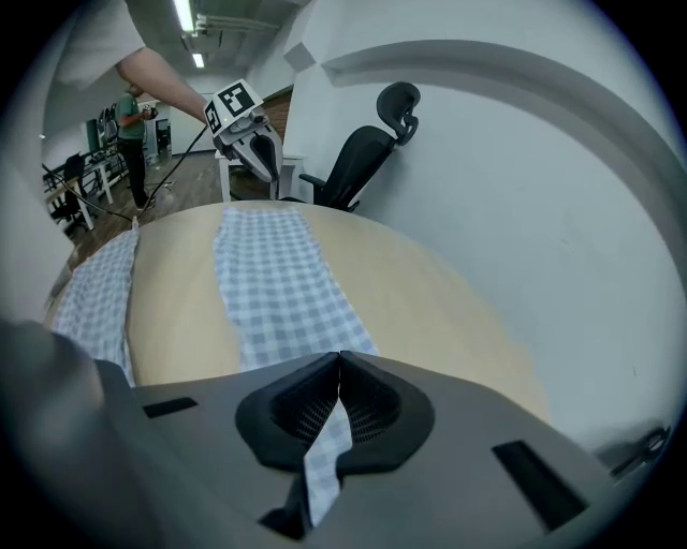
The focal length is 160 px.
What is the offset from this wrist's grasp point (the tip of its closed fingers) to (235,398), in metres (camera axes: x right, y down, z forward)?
(-0.031, -0.007, -0.063)

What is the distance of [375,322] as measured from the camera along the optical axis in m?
0.214

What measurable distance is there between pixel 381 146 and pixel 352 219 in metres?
0.324

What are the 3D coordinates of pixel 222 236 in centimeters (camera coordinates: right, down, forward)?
(-21.6, -6.6, 25.6)

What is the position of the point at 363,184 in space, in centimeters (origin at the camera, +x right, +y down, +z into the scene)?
(12.3, -46.6, 79.8)

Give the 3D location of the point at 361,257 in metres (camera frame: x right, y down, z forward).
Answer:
(0.041, -0.028, 0.313)

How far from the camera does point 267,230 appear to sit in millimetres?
301

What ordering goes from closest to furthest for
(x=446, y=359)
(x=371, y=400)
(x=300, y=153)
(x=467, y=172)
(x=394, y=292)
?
(x=371, y=400)
(x=446, y=359)
(x=394, y=292)
(x=467, y=172)
(x=300, y=153)

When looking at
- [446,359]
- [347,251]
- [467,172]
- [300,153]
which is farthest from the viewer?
[300,153]

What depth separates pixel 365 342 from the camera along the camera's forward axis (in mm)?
189

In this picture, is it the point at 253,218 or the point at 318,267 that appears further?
the point at 253,218

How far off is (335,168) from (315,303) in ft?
1.461

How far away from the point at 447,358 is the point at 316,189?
3.722 feet

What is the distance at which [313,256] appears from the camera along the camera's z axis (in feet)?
0.915

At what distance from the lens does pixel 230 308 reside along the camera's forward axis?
0.173m

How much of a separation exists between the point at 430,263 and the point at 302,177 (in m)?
1.004

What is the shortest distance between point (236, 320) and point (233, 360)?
0.048 meters

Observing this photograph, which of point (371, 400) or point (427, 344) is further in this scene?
point (427, 344)

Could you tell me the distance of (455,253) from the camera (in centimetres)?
60.1

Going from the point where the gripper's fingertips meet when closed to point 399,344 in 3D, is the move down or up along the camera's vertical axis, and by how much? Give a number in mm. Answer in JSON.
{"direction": "down", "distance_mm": 43}

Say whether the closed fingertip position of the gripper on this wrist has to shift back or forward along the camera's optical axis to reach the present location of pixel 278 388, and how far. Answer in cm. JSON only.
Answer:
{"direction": "back", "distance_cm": 5.1}

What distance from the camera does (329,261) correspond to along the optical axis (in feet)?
0.923

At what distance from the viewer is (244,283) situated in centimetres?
20.3

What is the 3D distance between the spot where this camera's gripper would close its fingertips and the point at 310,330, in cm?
8.3

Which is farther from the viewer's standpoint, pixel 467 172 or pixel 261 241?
pixel 467 172

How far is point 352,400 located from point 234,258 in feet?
0.809

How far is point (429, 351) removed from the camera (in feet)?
0.654
